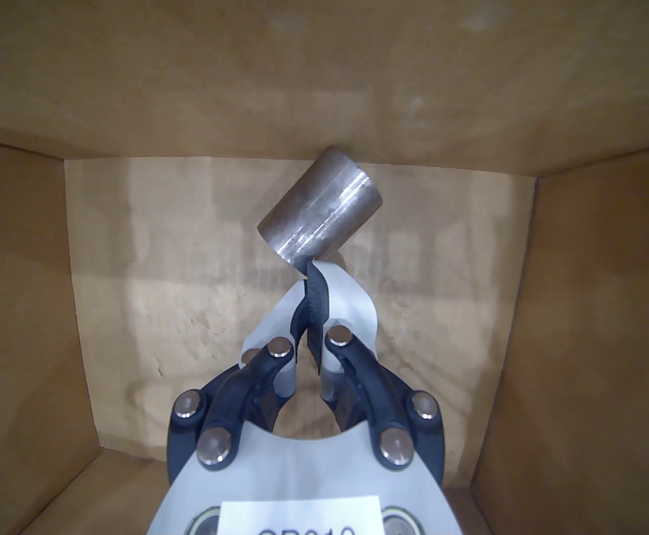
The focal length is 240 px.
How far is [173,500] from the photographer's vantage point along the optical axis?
0.187ft

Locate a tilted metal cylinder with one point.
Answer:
(321, 207)

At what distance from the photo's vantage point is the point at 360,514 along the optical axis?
2.06 inches

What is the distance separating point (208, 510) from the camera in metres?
0.056
